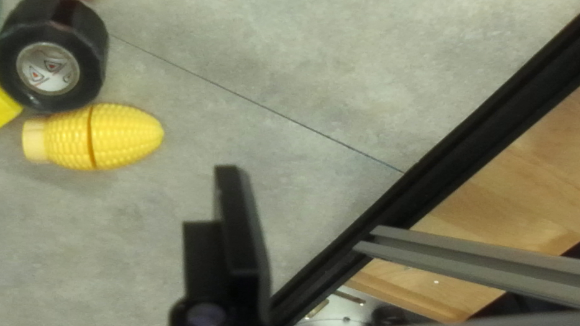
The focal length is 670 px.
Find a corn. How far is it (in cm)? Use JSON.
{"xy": [92, 138], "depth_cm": 36.2}
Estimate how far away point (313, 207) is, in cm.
44.1
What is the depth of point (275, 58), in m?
0.362
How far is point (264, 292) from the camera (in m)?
0.113
